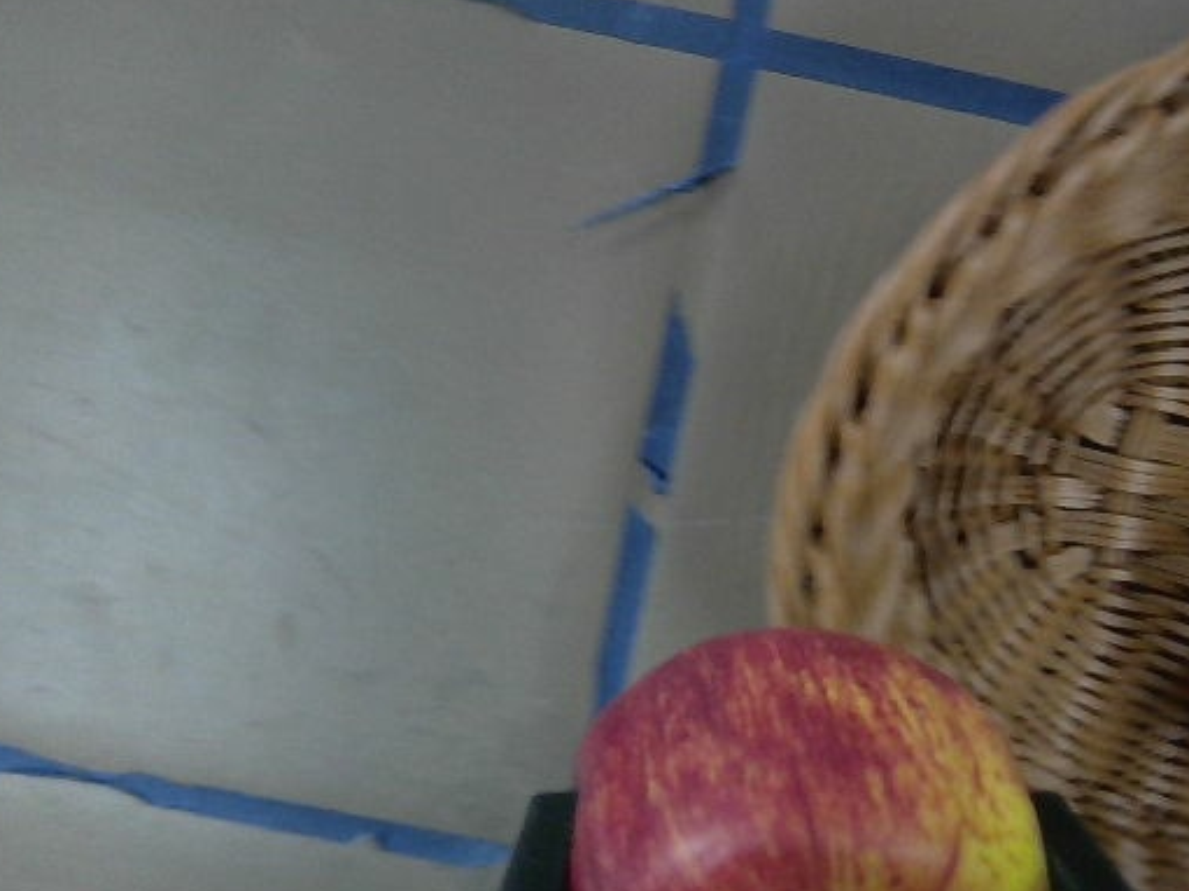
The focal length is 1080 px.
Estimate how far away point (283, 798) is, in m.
0.318
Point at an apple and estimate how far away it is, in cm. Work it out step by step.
Pixel: (807, 840)
Edge pixels: (577, 823), (1036, 823)
Apparent size = 1036 - 577 = 459 px
Real size: about 5.6 cm
Depth = focal length * real size / apparent size = 1080 * 5.6 / 459 = 13.2 cm
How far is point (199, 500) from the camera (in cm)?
30.0
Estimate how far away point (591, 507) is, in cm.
29.9
